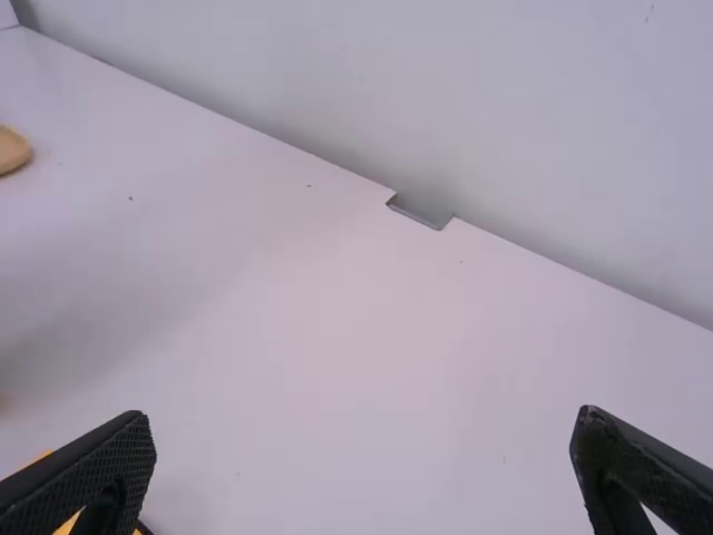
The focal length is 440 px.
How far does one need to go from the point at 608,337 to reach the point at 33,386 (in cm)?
42.1

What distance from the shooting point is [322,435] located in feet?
0.902

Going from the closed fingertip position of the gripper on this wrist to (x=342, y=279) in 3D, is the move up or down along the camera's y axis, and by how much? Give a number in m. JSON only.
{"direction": "up", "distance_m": 0.029}

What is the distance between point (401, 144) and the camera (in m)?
0.462

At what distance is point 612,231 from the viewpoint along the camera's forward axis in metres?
0.389

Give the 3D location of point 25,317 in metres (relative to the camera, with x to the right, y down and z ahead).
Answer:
(-0.245, 0.033, 0.318)

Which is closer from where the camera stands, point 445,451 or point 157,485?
point 157,485

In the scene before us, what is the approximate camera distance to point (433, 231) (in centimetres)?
42.9

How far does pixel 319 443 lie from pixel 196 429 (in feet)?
0.251

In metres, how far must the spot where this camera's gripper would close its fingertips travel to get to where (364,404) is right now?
0.205

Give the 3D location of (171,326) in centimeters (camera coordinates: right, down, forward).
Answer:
(-13.9, 4.0, 32.3)

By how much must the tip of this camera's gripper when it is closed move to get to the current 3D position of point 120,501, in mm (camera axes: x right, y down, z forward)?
(-46, 9, -11)

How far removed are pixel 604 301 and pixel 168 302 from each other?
36.6 centimetres

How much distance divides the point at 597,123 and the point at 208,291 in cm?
34.0

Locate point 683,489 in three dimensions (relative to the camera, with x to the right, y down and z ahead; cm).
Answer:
(4.7, 3.2, 6.3)

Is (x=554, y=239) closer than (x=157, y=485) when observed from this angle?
No

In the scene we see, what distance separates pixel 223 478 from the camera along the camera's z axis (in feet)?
0.826

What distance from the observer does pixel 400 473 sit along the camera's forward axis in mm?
262

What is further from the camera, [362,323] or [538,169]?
[538,169]

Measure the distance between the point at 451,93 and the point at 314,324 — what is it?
24.6 cm

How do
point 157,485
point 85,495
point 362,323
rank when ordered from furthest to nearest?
point 362,323
point 157,485
point 85,495

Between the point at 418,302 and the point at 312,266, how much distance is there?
0.096 metres

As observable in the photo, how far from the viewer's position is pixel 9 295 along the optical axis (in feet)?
1.080

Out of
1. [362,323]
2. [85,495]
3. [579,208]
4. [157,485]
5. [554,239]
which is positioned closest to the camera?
[85,495]

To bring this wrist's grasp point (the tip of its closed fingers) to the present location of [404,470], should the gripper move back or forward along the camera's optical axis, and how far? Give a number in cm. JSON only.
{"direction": "forward", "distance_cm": 16.9}

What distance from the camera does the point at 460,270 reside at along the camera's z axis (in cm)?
39.3

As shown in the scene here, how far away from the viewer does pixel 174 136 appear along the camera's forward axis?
51.3 centimetres
